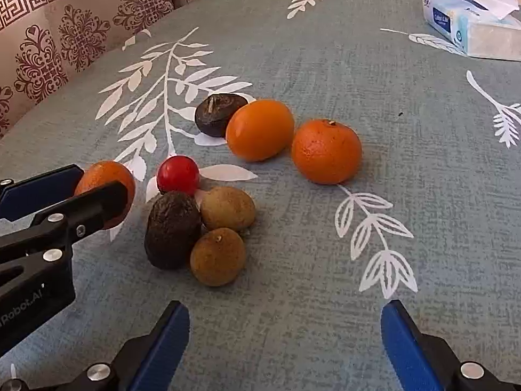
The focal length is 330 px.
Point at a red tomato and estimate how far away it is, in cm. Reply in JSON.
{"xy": [177, 172], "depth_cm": 18.5}
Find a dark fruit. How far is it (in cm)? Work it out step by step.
Position in the image: (171, 237)
Opposite edges: (166, 268), (179, 191)
Span in pixels = √((179 - 166)² + (268 - 191)²) = 78 px
True span ≈ 3.9 cm
Distance = focal length × true span / span in pixels = 330 × 3.9 / 78 = 16.5 cm
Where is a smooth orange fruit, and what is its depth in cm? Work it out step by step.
Position in the image: (260, 128)
Opposite edges: (227, 145), (291, 115)
Span in pixels = √((291 - 227)² + (145 - 115)²) = 71 px
True span ≈ 4.4 cm
Distance = focal length × true span / span in pixels = 330 × 4.4 / 71 = 20.5 cm
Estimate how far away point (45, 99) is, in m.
0.322
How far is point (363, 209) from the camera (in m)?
0.173
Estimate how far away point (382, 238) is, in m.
0.160
